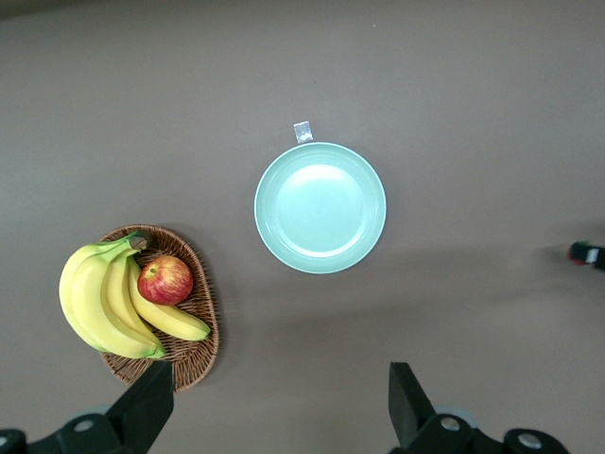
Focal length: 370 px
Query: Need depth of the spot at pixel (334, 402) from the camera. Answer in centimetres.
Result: About 60.6 cm.
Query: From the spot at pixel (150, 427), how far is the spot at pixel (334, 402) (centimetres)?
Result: About 53.3 cm.
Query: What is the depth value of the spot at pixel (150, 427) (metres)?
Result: About 0.128 m.
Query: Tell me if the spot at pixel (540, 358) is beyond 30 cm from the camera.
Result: Yes.
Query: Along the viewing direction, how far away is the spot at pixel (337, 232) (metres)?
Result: About 0.570 m.
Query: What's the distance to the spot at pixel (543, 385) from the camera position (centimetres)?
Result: About 57.9 cm.
